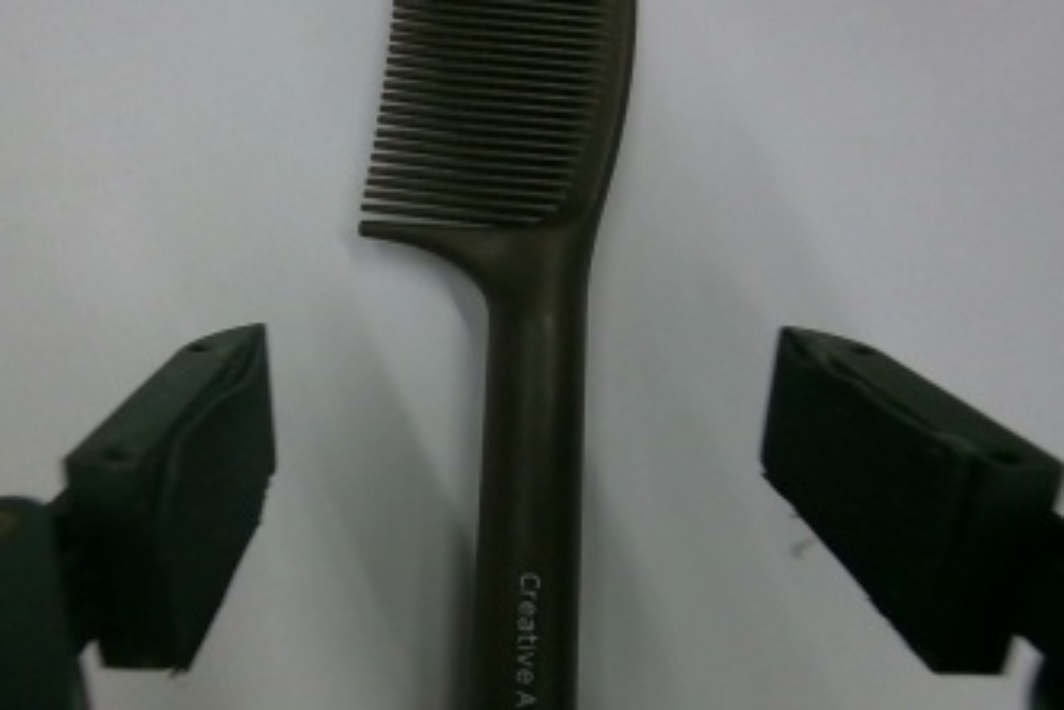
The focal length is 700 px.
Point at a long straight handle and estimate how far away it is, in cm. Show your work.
Position in the image: (522, 666)
Edge pixels: (482, 493), (578, 498)
Size in pixels = √((578 - 482)² + (498 - 493)²) = 96 px
Actual size ≈ 1.7 cm
Depth = focal length · actual size / size in pixels = 700 · 1.7 / 96 = 12.4 cm
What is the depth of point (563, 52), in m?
0.142
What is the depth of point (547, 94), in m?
0.139
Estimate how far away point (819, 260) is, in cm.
14.9
